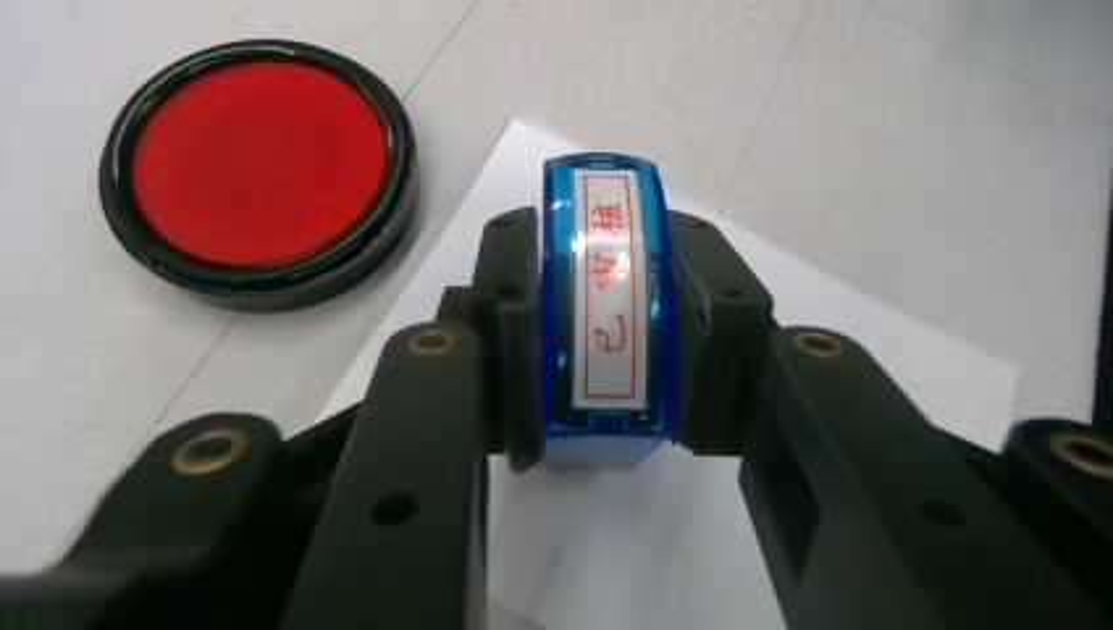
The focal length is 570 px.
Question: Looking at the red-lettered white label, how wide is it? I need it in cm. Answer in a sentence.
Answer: I'd say 1.1 cm.

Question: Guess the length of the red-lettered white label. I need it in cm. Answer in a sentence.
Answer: It comes to about 4.0 cm.

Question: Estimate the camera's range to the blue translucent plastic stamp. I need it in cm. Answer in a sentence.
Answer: The blue translucent plastic stamp sits about 9.2 cm away.

